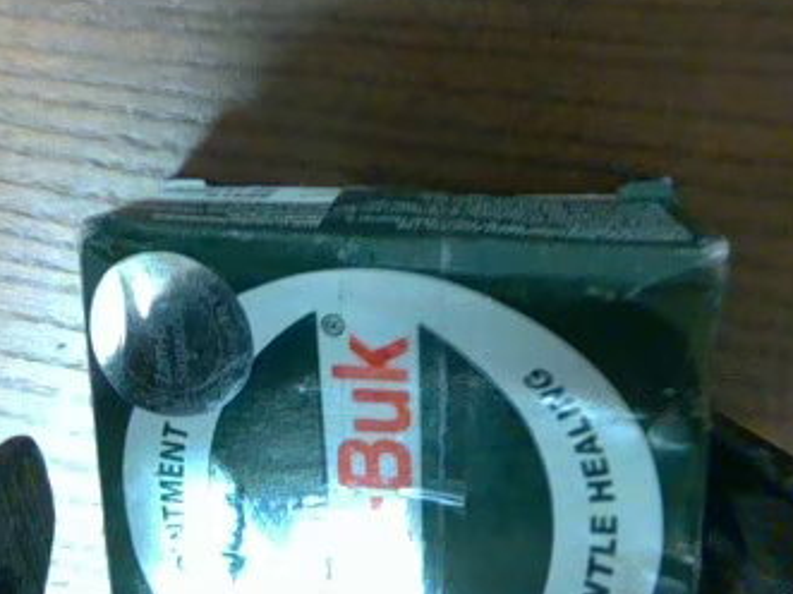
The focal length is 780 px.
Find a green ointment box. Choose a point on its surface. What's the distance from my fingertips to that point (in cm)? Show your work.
Where the fingertips would meet: at (329, 487), depth ≈ 9.5 cm
Green ointment box: at (430, 480), depth ≈ 7.6 cm
Ahead = object depth - fingertip depth = 7.6 - 9.5 = -1.9 cm
Right of the fingertips ≈ 1.0 cm
Down from the fingertips ≈ -0.7 cm
Straight-line distance = √(ahead² + right² + down²) = √((-1.9)² + 1.0² + (-0.7)²) = 2.3 cm
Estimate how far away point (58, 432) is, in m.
0.11
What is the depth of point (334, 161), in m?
0.10
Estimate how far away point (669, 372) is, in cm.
7.0
